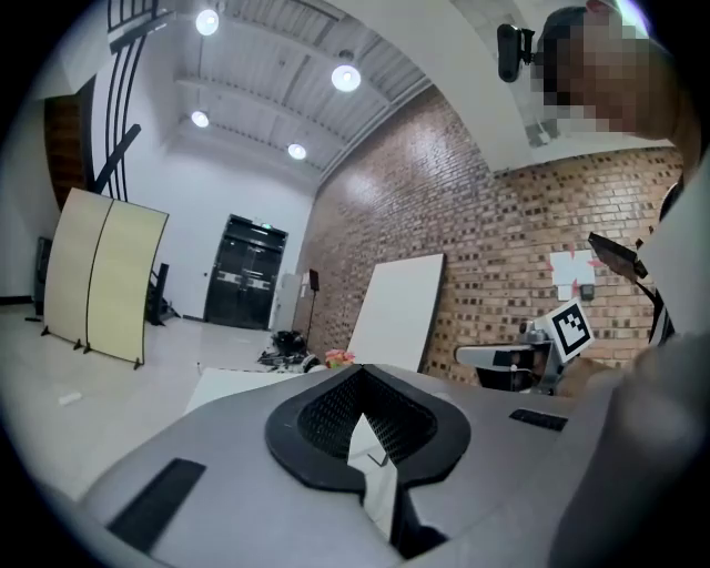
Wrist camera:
Is the point at <295, 294> farther from the camera than the table at pixel <235, 383>, or is it the other way around?
Options: the table at pixel <235, 383> | the point at <295, 294>
Answer: the point at <295, 294>
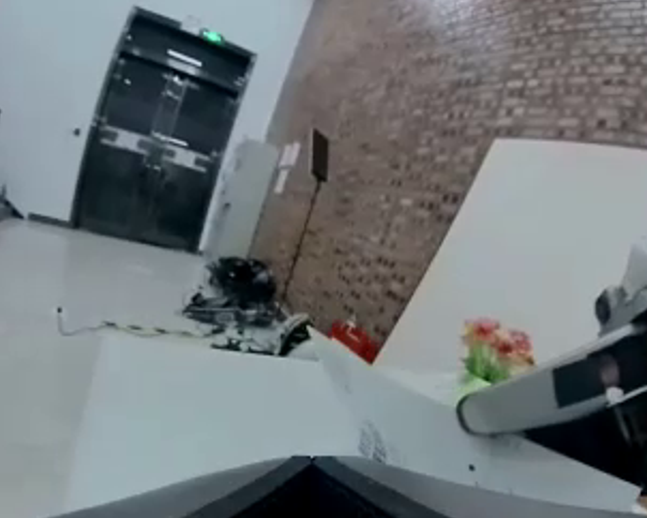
Is the point at <330, 142> farther from the camera than the point at <18, 349>, or is it the other way around?
Options: the point at <330, 142> | the point at <18, 349>
Answer: the point at <330, 142>
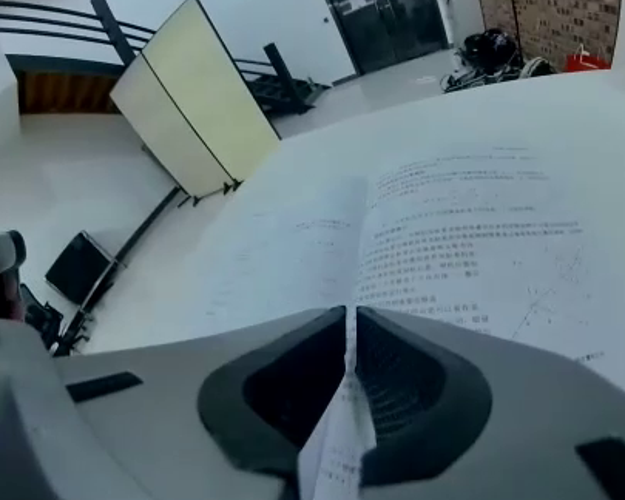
Is the point at <153, 232> farther from the camera than the point at <232, 224>, or is it the other way around?
Options: the point at <153, 232> | the point at <232, 224>
Answer: the point at <153, 232>
